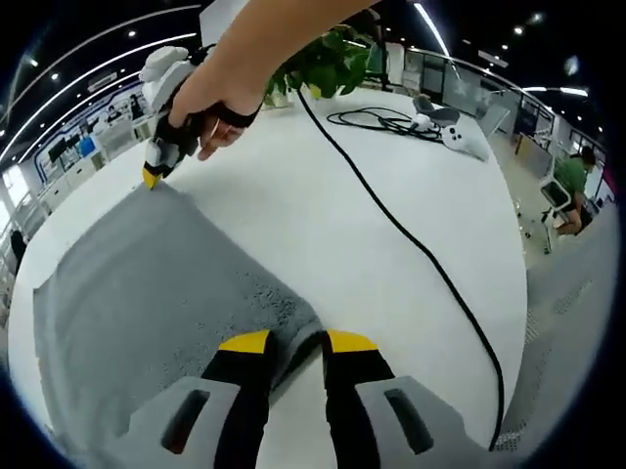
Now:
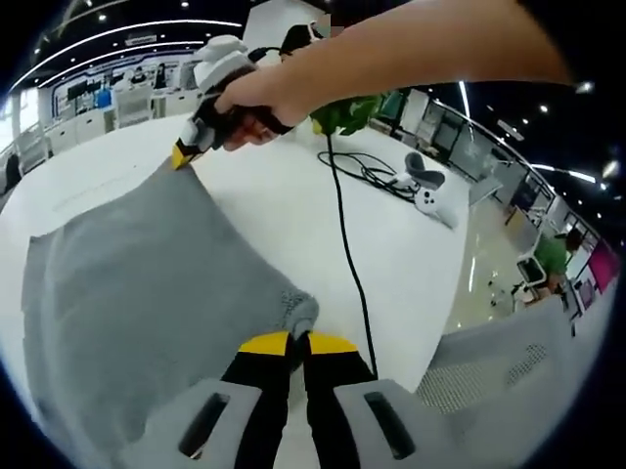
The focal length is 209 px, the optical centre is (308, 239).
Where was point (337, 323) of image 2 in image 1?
[438, 285]
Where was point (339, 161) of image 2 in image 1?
[353, 118]
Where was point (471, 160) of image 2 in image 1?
[464, 98]
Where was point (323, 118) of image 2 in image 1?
[318, 81]
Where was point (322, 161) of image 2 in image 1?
[334, 123]
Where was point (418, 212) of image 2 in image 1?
[448, 151]
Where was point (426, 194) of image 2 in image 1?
[452, 131]
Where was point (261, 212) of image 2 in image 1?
[296, 183]
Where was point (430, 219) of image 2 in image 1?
[462, 155]
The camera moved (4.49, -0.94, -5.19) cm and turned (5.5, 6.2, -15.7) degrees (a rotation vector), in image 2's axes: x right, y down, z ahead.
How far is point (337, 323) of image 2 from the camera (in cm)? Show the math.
In image 1: (438, 285)
Lens distortion: too large to triangulate
Estimated depth ≈ 20.0 cm
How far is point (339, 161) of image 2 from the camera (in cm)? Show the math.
In image 1: (353, 118)
Lens distortion: too large to triangulate
Estimated depth ≈ 56.6 cm
